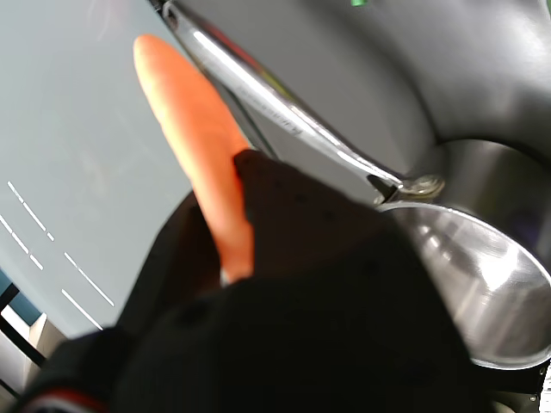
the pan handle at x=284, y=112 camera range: 244 mm
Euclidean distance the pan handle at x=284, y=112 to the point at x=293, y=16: 136 mm
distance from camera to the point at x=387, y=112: 321 mm
